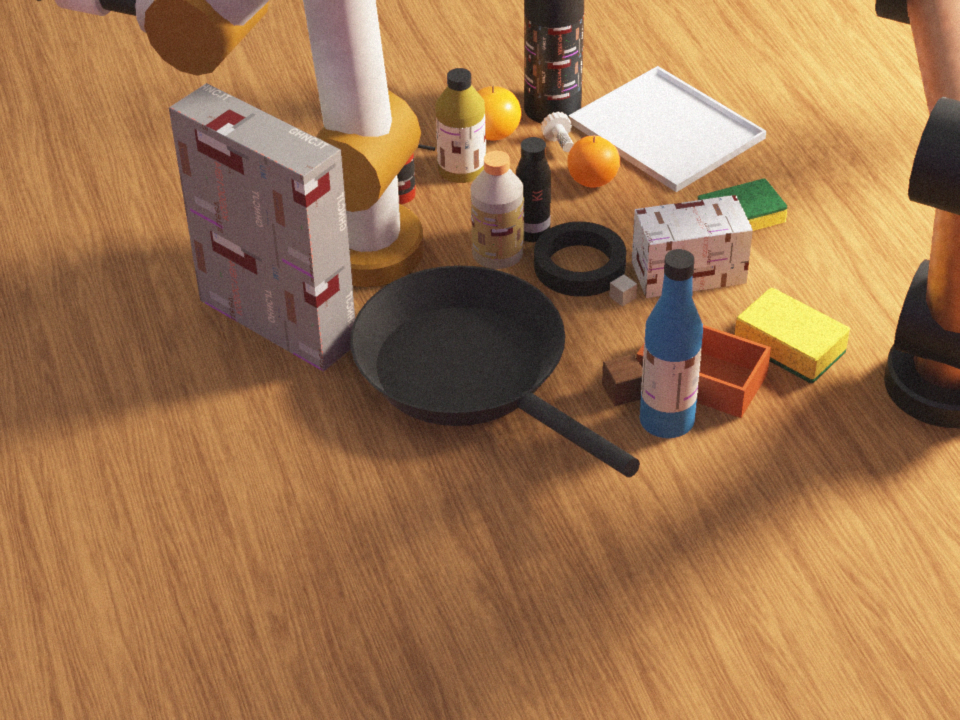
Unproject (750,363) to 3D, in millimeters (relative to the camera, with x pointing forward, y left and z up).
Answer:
(2053, -303, -4)

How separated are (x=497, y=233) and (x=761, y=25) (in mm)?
633

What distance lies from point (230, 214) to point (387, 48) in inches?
23.83

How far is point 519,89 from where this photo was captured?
245.7 cm

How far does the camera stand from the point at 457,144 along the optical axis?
2.272 m

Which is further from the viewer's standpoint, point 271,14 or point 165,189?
point 271,14

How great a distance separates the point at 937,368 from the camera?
1976 millimetres

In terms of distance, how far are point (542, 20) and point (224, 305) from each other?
1.785ft

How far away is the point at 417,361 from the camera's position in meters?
2.076

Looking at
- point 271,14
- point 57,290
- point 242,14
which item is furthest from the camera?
point 271,14

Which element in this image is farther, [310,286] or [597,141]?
[597,141]

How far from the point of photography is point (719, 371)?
205.8 centimetres

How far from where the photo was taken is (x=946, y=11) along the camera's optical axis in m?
1.913

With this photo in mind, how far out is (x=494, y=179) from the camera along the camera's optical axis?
2.121 m

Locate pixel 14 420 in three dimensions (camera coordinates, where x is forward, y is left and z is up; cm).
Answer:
(202.4, 51.4, -6.7)

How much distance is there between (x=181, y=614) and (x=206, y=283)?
0.457m

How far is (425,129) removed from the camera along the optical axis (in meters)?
2.396
